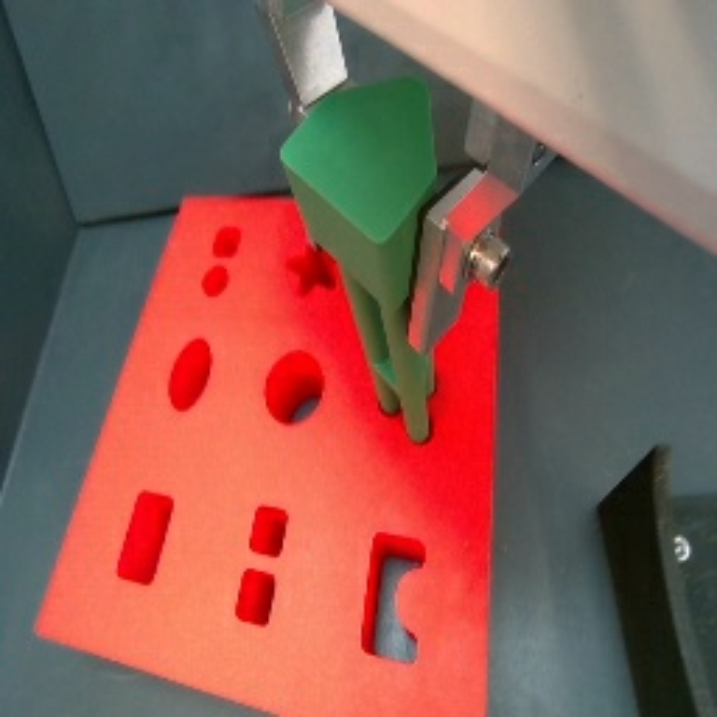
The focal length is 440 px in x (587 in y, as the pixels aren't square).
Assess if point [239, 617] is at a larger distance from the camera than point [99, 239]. nope
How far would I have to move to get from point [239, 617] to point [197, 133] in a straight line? That's roughly 29.8cm.
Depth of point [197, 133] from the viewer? I'd estimate 37.4cm.
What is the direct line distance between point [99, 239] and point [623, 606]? Best guess: 45.2cm.
